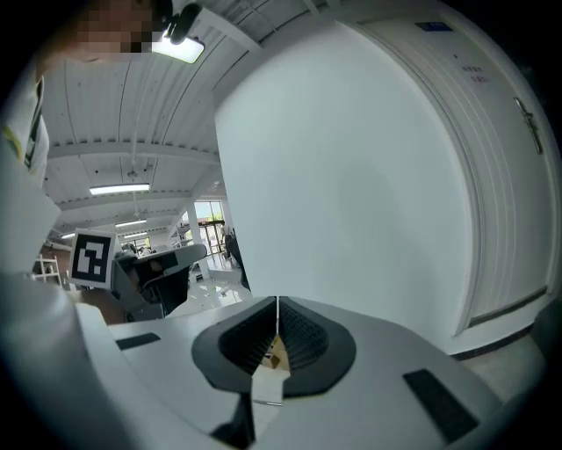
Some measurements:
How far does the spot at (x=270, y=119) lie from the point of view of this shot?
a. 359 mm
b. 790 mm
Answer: b.
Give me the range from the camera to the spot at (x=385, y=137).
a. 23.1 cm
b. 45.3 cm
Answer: b.
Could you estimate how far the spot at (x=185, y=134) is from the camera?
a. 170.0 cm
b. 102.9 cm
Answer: a.
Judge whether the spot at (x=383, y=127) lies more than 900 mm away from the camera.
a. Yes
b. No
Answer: b.
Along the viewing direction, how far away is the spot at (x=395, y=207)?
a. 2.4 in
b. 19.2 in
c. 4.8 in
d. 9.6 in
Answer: b.
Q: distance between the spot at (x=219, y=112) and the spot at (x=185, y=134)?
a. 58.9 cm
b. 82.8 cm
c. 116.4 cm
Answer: c.
